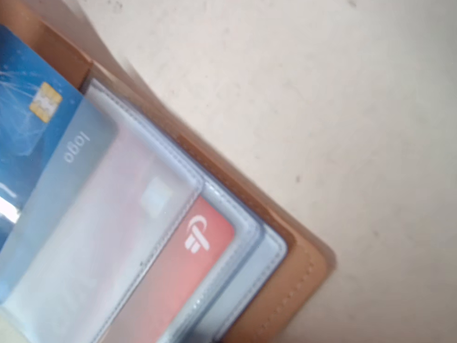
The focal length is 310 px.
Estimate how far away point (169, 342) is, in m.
0.099
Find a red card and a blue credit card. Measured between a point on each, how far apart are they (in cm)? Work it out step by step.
Red card: at (200, 239), depth: about 9.3 cm
Blue credit card: at (9, 166), depth: about 11.2 cm
Difference across the image: about 7.1 cm
Depth difference = 11.2 - 9.3 = 1.9 cm
Total distance = sqrt(difference across the image^2 + depth difference^2) = sqrt(7.1^2 + 1.9^2) = 7.3 cm
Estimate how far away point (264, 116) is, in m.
0.089
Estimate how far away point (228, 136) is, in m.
0.095
